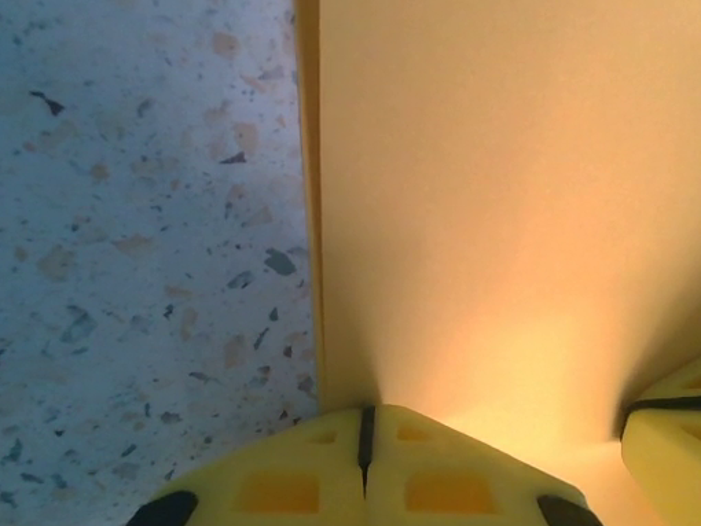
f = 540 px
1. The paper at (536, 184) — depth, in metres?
0.086 metres
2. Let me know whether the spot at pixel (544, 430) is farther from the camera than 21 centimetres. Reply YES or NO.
NO
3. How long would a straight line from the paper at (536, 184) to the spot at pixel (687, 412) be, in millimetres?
64 millimetres
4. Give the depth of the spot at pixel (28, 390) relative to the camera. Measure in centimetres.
7.0 centimetres
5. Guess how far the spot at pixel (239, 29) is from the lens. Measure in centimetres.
6.3 centimetres
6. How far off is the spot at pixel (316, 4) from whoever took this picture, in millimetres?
65 millimetres
